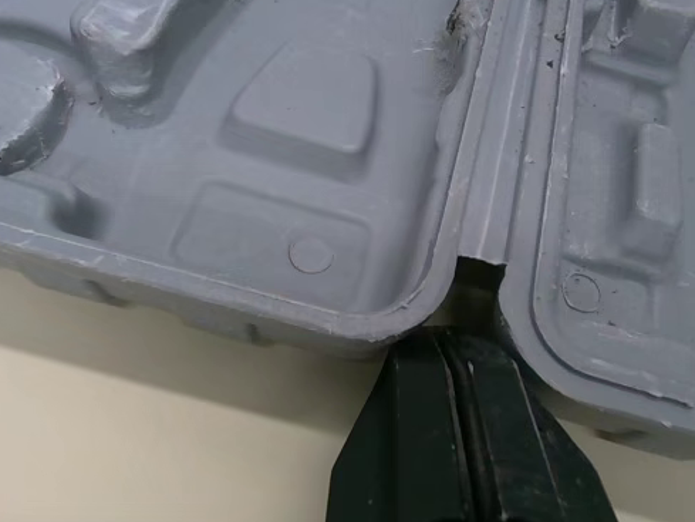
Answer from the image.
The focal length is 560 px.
Question: Measure how far the point at (607, 154) and the point at (142, 364) are from each other. In centimetres, please.
Answer: Roughly 10.0 centimeters

Question: What's the range from the camera to the point at (142, 364), in centimetres?
Answer: Roughly 9.8 centimeters

Question: Is the point at (213, 273) out past 20 centimeters from the camera?
Answer: No

